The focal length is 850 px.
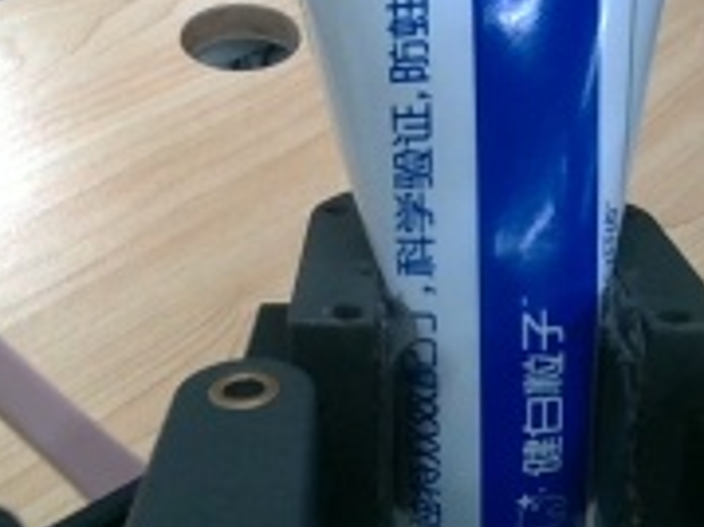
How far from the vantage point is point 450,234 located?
83 mm

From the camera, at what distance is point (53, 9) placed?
14.37 inches

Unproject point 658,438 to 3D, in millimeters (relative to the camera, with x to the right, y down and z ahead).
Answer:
(29, 17, 79)

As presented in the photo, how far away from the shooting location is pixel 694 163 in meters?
0.317

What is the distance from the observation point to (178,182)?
11.69 inches

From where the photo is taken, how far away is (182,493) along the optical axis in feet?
0.209

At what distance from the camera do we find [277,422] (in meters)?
0.072

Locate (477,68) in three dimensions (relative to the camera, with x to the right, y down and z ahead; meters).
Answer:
(0.012, -0.018, 0.080)

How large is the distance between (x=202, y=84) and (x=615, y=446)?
10.95 inches

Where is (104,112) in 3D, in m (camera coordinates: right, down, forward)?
(-0.090, -0.055, 0.320)

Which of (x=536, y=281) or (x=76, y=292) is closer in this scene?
(x=536, y=281)

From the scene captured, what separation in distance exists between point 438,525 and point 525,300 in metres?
0.026

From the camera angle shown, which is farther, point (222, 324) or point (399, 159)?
point (222, 324)

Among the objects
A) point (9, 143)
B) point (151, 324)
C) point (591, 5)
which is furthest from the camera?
point (9, 143)

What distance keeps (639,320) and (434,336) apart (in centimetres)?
2.0

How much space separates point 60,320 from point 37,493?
0.183ft

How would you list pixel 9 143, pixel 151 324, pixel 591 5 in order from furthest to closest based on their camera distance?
pixel 9 143
pixel 151 324
pixel 591 5

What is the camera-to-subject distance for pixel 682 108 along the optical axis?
0.341 meters

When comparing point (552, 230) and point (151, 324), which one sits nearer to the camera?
point (552, 230)

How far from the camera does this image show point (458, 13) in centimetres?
7.8

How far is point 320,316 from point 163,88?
0.883 ft

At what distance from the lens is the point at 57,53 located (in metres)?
0.344
